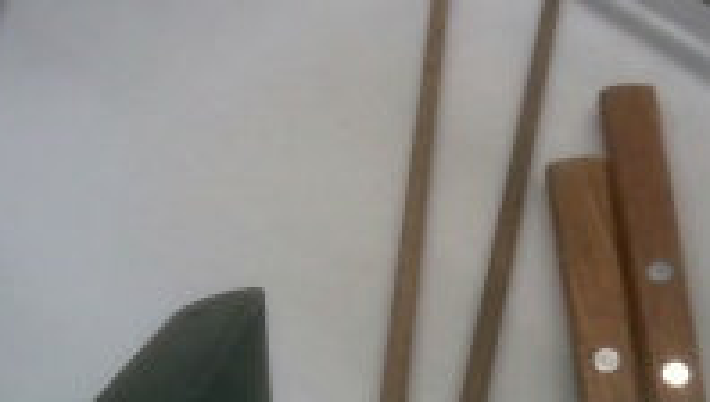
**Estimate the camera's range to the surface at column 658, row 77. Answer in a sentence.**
The camera is separated from the surface at column 658, row 77 by 0.230 m.

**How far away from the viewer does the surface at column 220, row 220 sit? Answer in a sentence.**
Relative to the camera, the surface at column 220, row 220 sits at a depth of 0.231 m.

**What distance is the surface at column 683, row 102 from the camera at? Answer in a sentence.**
From where the picture was taken, the surface at column 683, row 102 is about 0.223 m away.

